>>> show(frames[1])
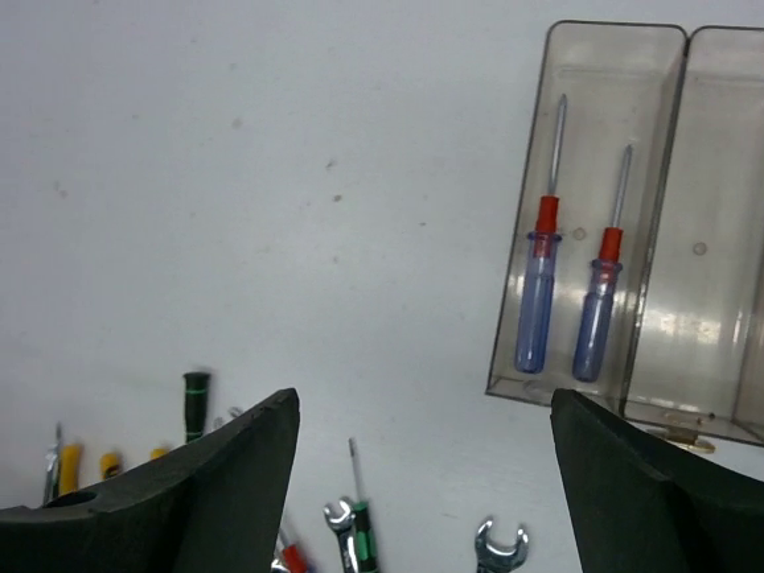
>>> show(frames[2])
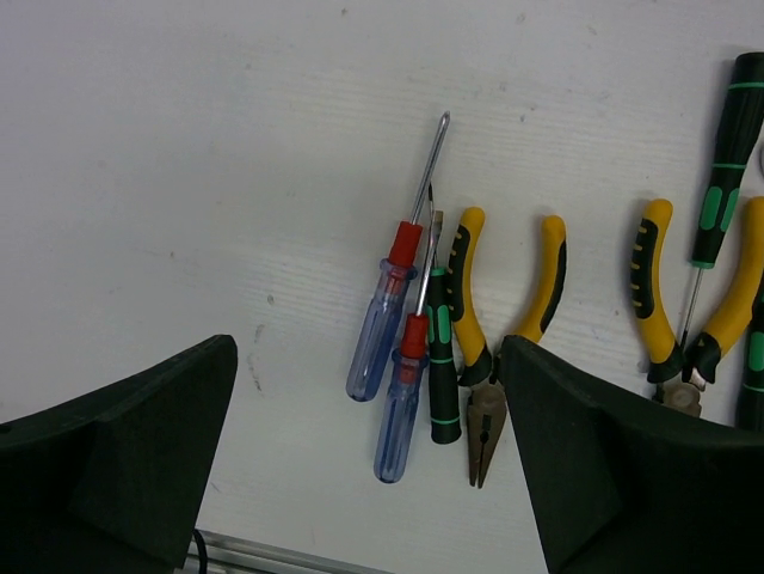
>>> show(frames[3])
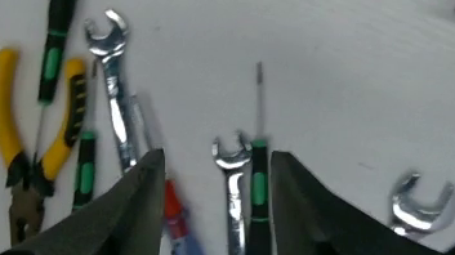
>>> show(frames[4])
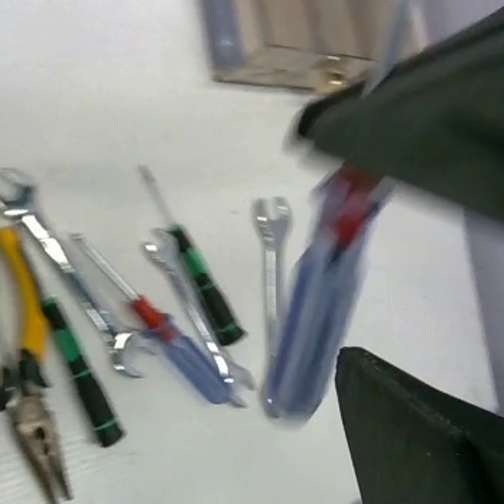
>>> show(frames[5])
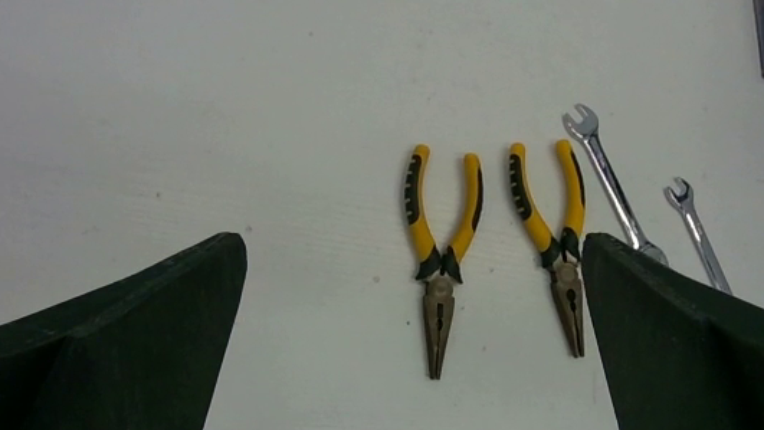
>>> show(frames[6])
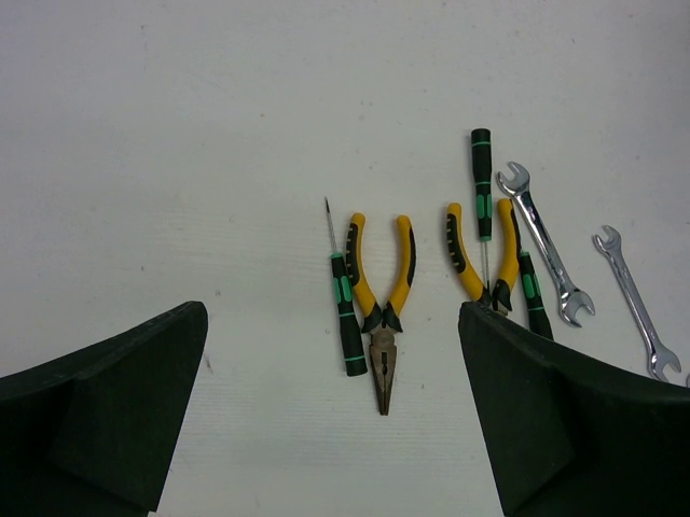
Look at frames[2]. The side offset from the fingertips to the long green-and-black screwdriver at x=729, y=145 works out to 16 centimetres right.
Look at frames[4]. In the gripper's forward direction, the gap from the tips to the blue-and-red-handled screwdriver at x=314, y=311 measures 2 centimetres.
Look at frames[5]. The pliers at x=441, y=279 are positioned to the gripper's right.
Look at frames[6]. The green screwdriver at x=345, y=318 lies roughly 18 centimetres from the fingertips.
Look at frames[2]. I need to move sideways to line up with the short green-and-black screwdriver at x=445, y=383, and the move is 4 centimetres right.
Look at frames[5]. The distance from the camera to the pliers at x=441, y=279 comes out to 38 centimetres.
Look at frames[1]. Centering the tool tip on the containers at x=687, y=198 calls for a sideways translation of 18 centimetres right.
